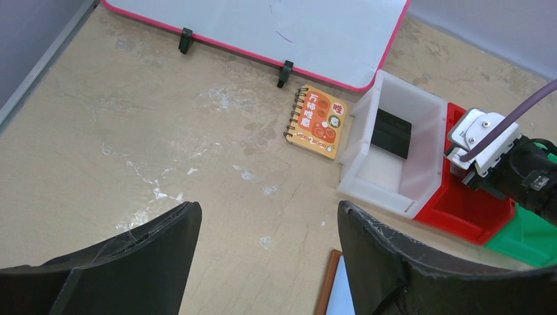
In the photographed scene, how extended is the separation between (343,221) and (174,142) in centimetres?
30.1

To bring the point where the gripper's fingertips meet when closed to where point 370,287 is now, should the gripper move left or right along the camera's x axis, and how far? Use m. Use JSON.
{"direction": "right", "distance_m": 0.038}

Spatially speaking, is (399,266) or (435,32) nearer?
(399,266)

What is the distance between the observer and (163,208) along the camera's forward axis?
13.63 inches

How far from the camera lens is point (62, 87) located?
0.36 meters

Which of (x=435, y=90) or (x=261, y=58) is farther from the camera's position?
(x=435, y=90)

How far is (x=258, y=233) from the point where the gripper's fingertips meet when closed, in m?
0.23

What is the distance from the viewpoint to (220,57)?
0.44 m

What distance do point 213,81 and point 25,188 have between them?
0.859 ft

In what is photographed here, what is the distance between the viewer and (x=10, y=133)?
33.0 centimetres

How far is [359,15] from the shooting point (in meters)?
0.40

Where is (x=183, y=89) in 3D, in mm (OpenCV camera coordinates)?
(-142, -101, 403)

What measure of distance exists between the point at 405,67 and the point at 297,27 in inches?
9.85

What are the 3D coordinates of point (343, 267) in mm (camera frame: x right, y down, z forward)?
(81, 143, 375)

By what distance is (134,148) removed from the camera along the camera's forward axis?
0.36 metres

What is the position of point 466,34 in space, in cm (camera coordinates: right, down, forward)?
(41.3, -28.3, 62.7)

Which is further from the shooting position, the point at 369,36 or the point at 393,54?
the point at 393,54

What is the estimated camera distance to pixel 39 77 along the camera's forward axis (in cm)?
36.2

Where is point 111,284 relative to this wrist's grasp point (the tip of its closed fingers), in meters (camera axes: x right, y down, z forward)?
(-0.035, 0.006, -0.079)

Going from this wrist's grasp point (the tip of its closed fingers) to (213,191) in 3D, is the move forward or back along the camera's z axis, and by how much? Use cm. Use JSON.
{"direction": "forward", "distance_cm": 22.0}

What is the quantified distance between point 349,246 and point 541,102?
0.74 meters

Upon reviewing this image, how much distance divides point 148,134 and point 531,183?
451 mm

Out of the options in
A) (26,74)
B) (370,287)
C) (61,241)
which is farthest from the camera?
(26,74)

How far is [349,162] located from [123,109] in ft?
1.02

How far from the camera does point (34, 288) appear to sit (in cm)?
4.8

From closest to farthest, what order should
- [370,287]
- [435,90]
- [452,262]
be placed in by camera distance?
1. [452,262]
2. [370,287]
3. [435,90]

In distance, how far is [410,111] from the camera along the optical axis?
0.45 metres
